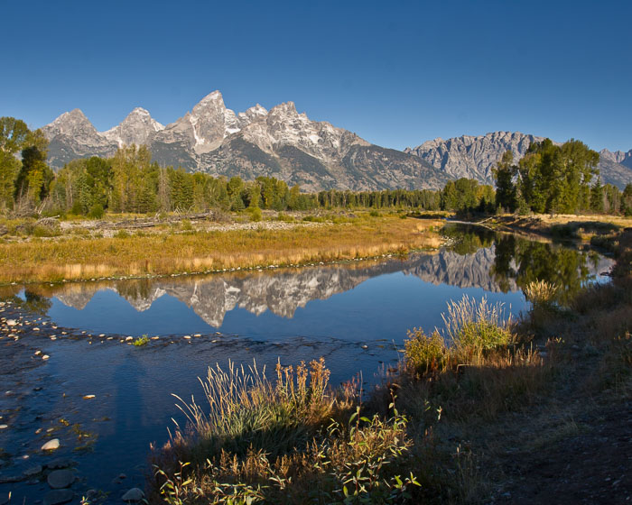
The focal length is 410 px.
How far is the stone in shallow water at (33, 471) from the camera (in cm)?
634.2
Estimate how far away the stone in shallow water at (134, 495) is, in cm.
573.8
